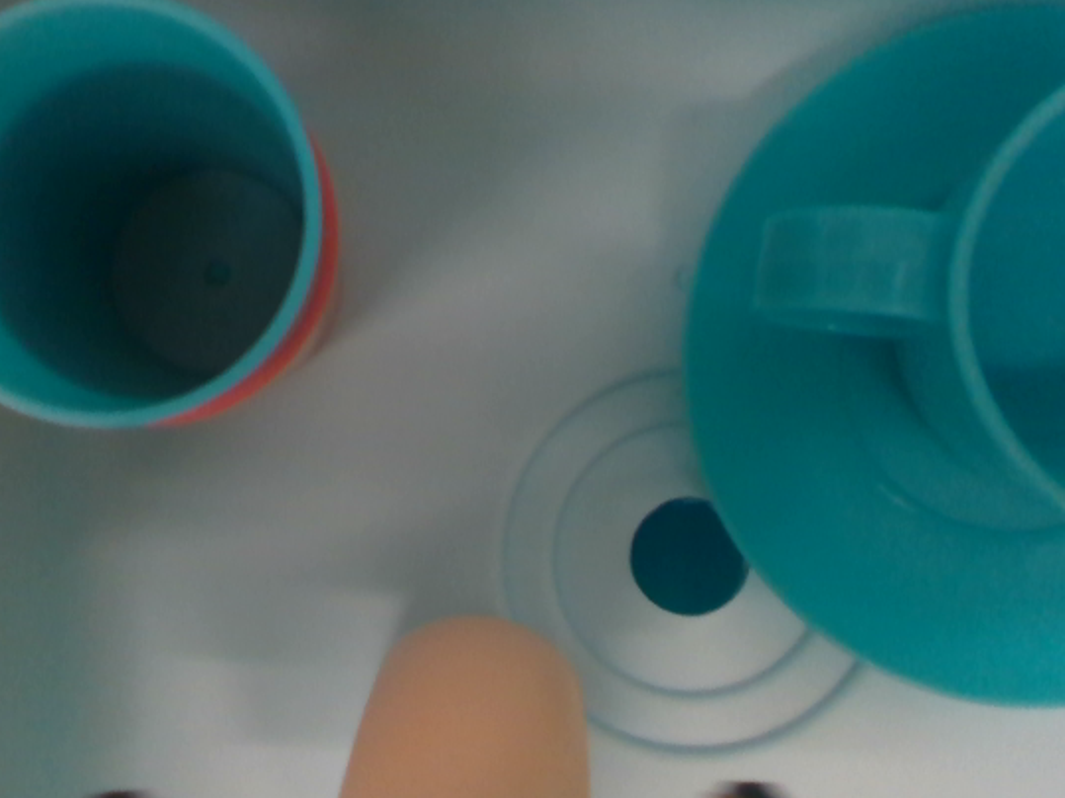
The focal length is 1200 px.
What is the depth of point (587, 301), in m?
0.18
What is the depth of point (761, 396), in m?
0.17
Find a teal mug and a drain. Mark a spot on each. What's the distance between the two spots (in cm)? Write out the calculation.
Teal mug: pixel (1006, 297), depth ≈ 17.8 cm
Drain: pixel (688, 556), depth ≈ 18.7 cm
Offset in the image plane ≈ 5.9 cm
Depth offset = 18.7 − 17.8 = 0.9 cm
Straight-line distance = √(offset in the image plane² + depth offset²) = √(5.9² + 0.9²) = 6.0 cm
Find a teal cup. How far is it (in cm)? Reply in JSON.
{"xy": [107, 208], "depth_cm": 15.9}
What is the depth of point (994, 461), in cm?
14.9
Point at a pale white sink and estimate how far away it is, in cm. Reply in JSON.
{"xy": [453, 178], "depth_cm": 18.2}
